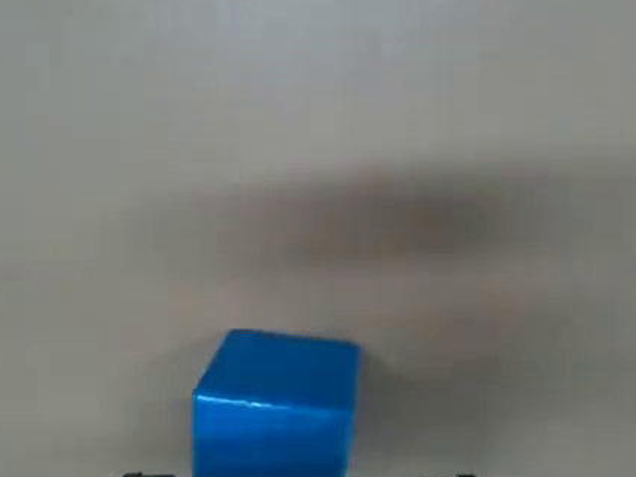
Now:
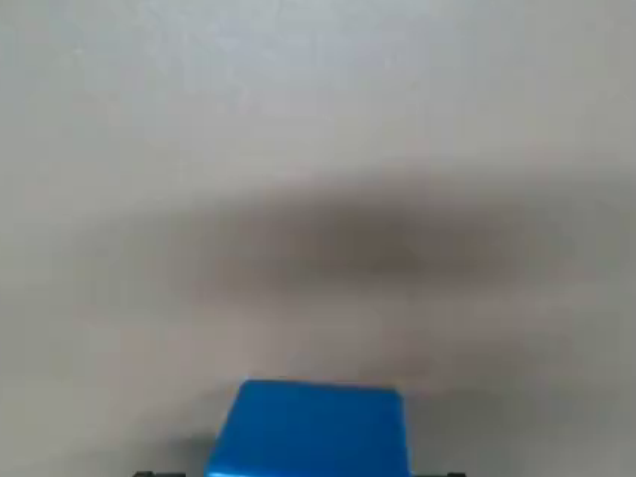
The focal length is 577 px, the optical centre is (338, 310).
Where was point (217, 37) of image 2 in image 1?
[213, 49]
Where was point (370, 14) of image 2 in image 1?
[337, 34]
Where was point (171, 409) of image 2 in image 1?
[171, 353]
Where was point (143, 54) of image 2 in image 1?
[153, 61]
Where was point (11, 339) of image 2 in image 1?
[41, 291]
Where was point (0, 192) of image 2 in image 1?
[36, 169]
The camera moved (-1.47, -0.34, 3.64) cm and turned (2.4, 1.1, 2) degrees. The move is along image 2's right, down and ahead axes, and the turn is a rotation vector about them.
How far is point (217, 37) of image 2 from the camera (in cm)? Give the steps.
Match in image 1: (213, 49)
Lens distortion: small
Corrected for the turn = (213, 49) rotated by (-2.4, -1.1, -2) degrees = (195, 81)
Shift in y = 81 - 37 = 44 px
Pixels from centre = 81 - 310 = -229 px
Depth = (focal length * move down - pixels from centre * move ahead) / shift = (577 * (-0.34) - (-229) * 3.64) / 44 = (-196.18 - (-833.56)) / 44 = 637.38 / 44 = 14.5 cm
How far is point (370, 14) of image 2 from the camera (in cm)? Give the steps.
Match in image 1: (337, 34)
Lens distortion: small
Corrected for the turn = (337, 34) rotated by (-2.4, -1.1, -2) degrees = (317, 63)
Shift in x = 317 - 370 = -53 px
Pixels from centre = 317 - 338 = -21 px
Depth = (focal length * move right - pixels from centre * move ahead) / shift = (577 * (-1.47) - (-21) * 3.64) / (-53) = (-848.19 - (-76.44)) / (-53) = -771.75 / (-53) = 14.6 cm
